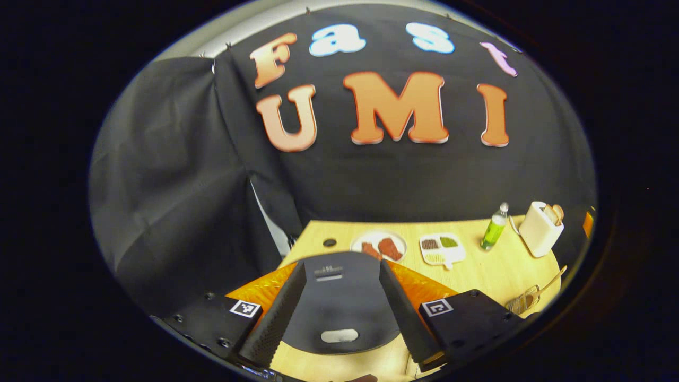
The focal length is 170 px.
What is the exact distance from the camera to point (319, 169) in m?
0.77

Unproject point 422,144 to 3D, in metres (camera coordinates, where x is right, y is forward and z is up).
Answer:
(0.310, 0.552, 0.212)

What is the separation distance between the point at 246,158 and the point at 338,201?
607mm

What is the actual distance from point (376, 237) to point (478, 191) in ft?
1.60

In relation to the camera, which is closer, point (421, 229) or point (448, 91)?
point (448, 91)

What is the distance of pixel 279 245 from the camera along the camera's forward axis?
1.33 meters

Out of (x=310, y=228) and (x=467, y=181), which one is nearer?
(x=467, y=181)

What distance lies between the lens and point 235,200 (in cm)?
83.1

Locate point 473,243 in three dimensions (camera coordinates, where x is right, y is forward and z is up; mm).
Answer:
(517, 473, -211)

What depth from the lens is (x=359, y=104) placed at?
541 mm

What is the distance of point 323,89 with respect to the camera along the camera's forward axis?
546 millimetres

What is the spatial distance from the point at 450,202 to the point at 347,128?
0.55 m

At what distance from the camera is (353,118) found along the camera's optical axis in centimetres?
57.9

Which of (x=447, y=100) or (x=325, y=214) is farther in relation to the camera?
(x=325, y=214)

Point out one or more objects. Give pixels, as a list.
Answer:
- rice cooker [339, 305]

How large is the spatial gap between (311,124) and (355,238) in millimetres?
559

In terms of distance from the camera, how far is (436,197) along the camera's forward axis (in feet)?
2.06

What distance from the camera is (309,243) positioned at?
0.68 meters
